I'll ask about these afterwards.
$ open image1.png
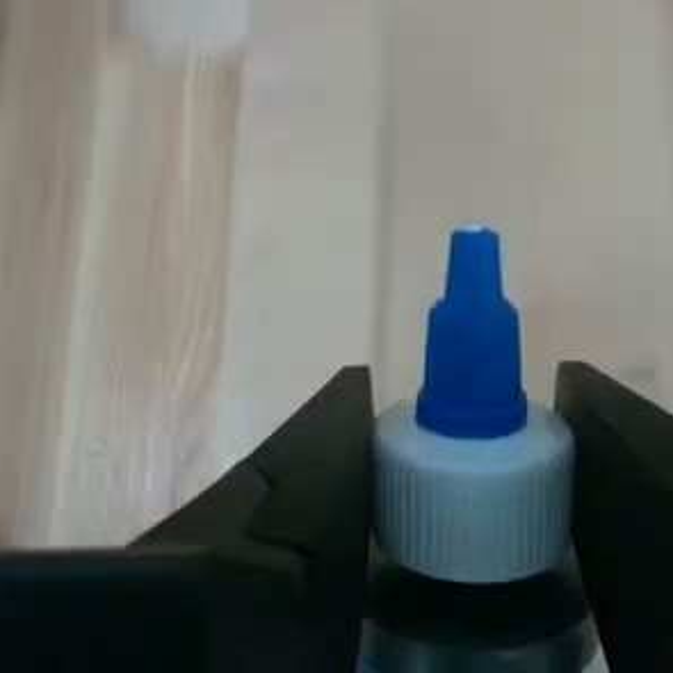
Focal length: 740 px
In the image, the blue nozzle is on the right.
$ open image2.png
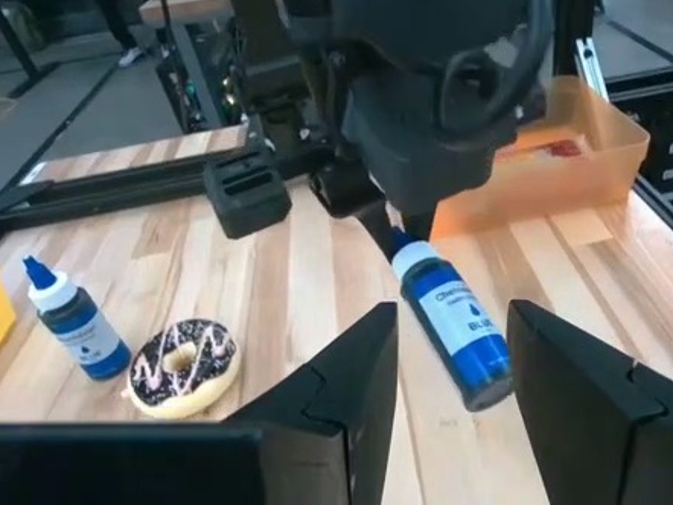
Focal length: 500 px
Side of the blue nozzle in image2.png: left.
